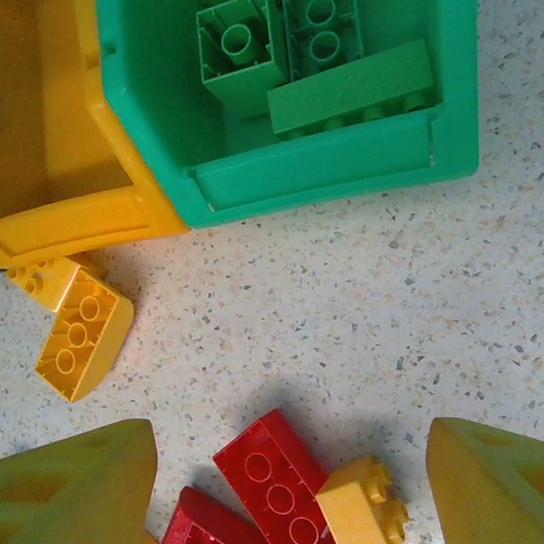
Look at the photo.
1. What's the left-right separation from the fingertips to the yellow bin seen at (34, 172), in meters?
0.148 meters left
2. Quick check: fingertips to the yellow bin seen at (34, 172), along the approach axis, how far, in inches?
~7.4 inches
